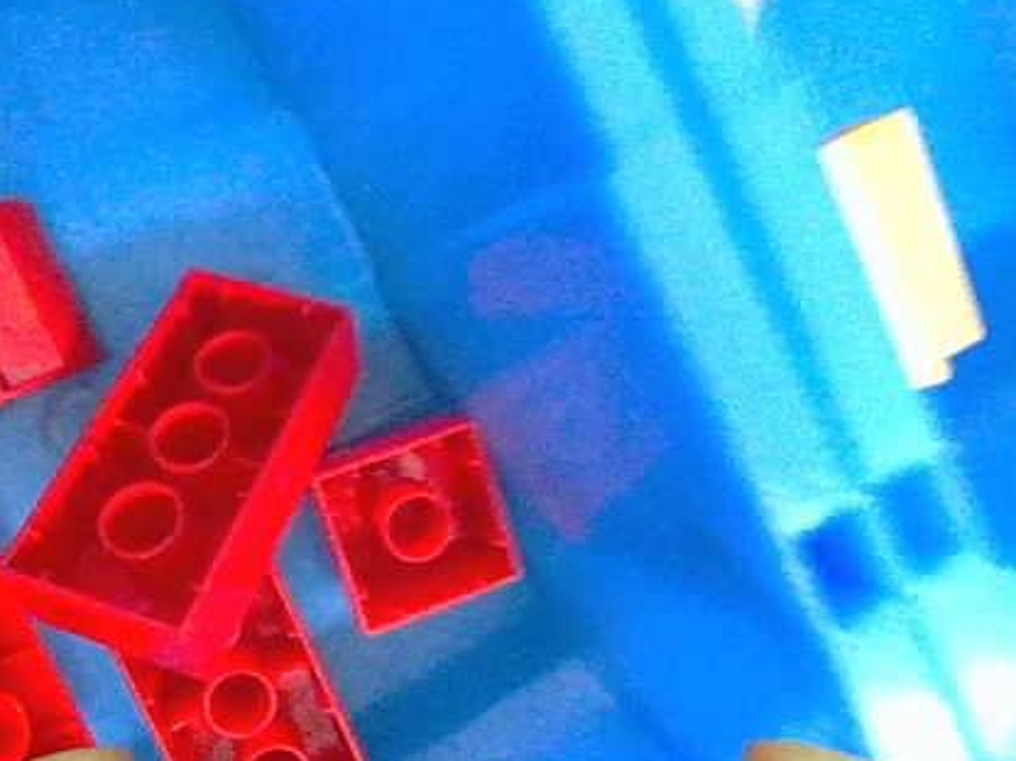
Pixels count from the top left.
the long red lego at [145, 549] width, estimated (millimeters) = 35
Distance (the long red lego at [145, 549], the blue bin at [461, 96]) (millimeters) = 80
the long red lego at [145, 549] z distance from camera (millimeters) = 144
